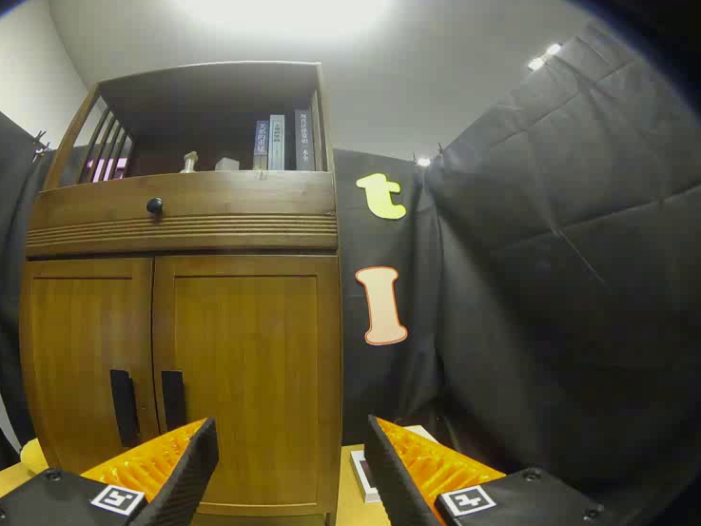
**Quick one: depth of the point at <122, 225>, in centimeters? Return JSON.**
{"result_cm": 38.3}

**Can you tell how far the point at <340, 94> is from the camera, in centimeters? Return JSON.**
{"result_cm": 140.1}

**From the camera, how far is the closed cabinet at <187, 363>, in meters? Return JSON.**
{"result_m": 0.364}

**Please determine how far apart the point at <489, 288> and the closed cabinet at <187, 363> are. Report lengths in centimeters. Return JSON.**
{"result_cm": 92.3}

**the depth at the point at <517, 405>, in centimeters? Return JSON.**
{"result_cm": 72.2}

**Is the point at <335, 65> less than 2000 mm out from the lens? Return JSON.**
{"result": true}

